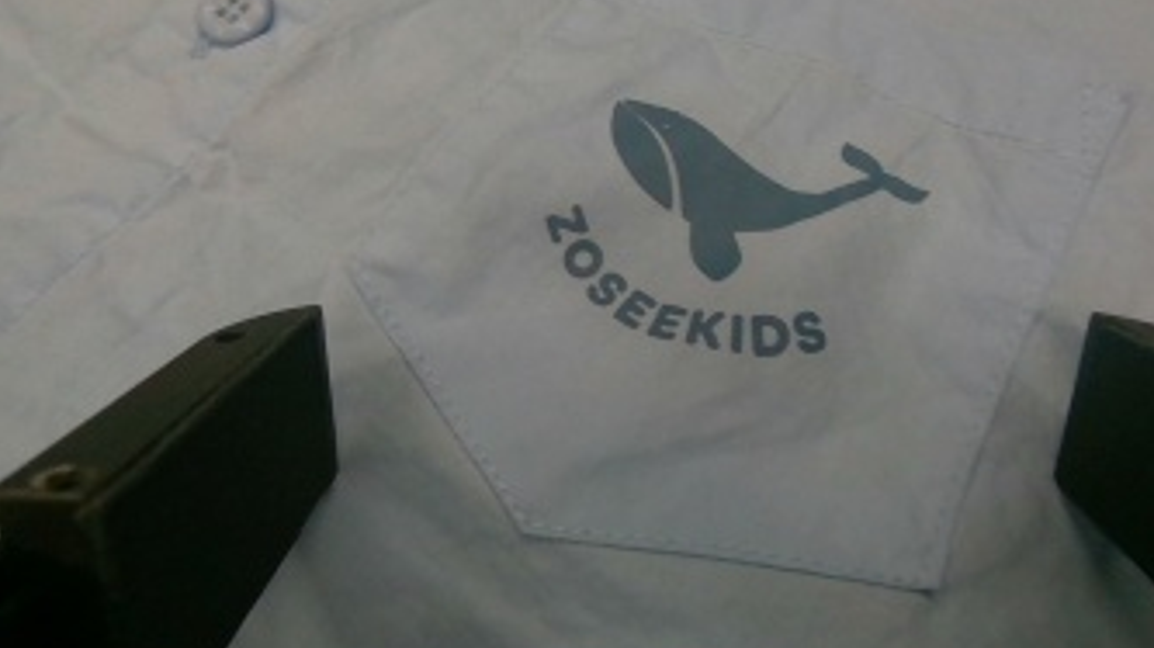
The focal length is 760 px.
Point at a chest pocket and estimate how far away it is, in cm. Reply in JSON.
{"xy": [705, 265], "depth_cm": 10.6}
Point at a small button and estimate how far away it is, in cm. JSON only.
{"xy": [233, 8], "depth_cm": 13.0}
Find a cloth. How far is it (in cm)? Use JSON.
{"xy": [143, 192], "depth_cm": 11.2}
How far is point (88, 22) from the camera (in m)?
0.13
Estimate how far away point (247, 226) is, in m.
0.11
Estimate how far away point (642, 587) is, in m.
0.09
